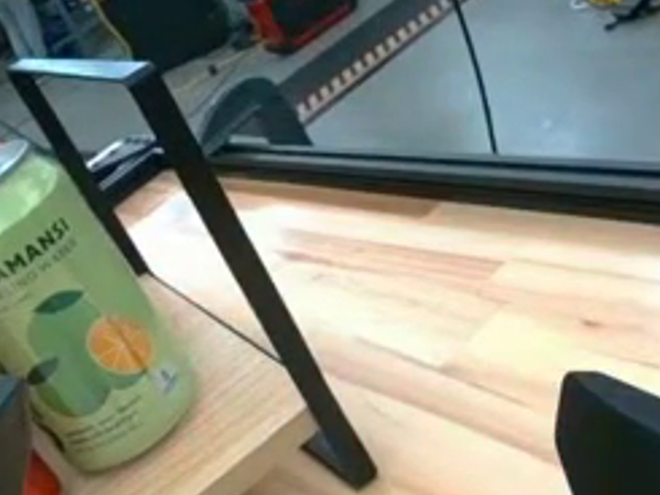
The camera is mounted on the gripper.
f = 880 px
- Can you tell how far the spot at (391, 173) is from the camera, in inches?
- 20.8 inches
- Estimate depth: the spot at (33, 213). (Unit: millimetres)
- 289 millimetres
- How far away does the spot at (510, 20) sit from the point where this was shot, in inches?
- 127.8 inches
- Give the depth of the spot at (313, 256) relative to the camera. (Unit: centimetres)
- 51.3 centimetres
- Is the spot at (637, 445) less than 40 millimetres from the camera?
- No
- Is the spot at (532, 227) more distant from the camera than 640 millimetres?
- No
